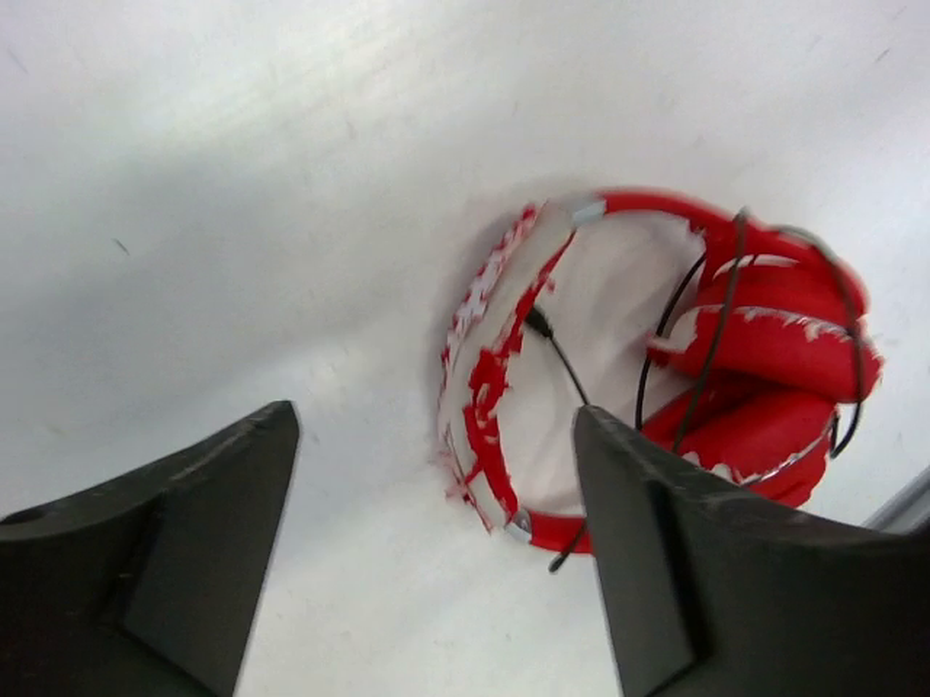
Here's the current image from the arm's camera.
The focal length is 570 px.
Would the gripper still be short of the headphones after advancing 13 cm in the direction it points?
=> no
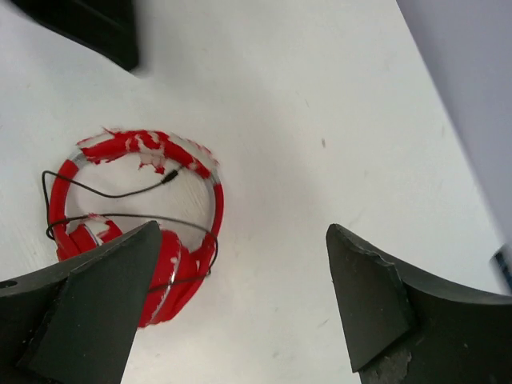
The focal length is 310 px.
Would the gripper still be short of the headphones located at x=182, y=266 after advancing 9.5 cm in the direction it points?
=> no
